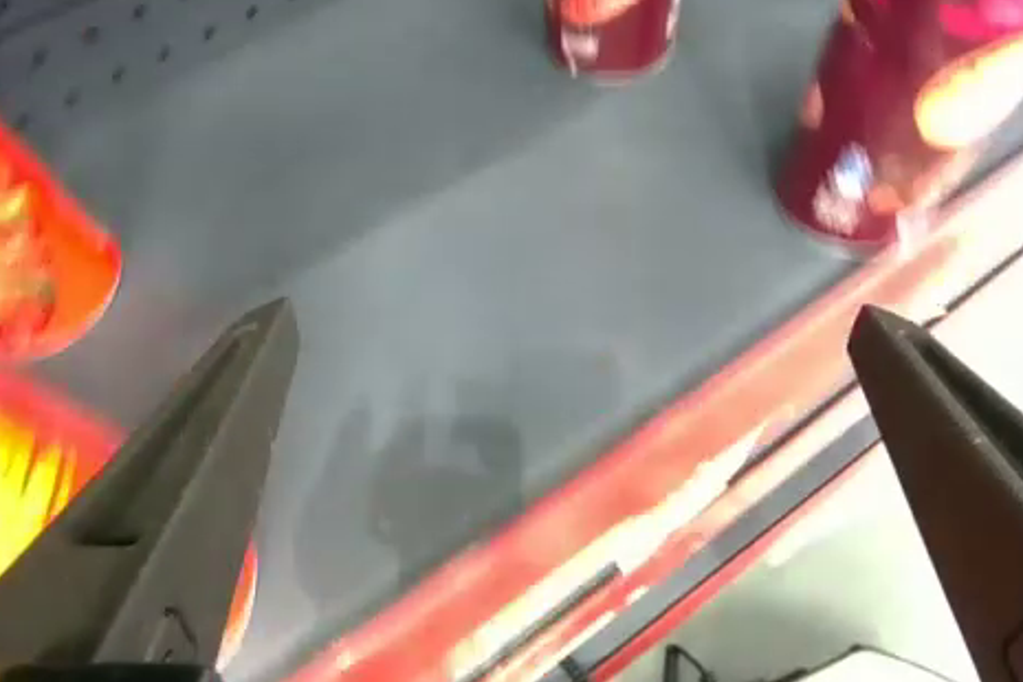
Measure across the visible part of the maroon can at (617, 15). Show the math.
Real span ≈ 6.1 cm
Endpoints: (546, 15), (676, 15)
Span in pixels = 676 - 546 = 130 px
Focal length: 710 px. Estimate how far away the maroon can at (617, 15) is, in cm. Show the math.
Distance from the camera = focal length · real span / span in pixels = 710 · 6.1 / 130 = 33.3 cm
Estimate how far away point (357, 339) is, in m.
0.293
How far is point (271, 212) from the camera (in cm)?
32.9
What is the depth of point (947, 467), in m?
0.097
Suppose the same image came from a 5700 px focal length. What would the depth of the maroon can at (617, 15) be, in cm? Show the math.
Distance from the camera = focal length · real span / span in pixels = 5700 · 6.1 / 130 = 267.5 cm
